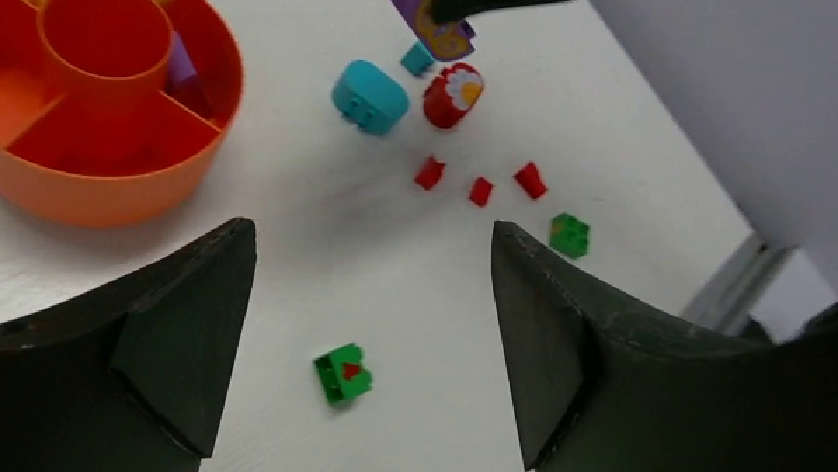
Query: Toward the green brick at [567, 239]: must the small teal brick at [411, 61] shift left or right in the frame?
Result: right
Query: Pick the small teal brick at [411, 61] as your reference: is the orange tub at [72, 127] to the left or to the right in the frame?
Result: left
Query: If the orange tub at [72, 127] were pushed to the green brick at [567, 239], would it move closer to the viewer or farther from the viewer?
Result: farther
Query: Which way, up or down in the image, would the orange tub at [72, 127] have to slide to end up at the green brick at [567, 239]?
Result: down
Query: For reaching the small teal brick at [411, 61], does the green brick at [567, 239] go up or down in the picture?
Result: up
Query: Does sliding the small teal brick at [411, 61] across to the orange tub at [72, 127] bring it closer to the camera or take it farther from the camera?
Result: closer
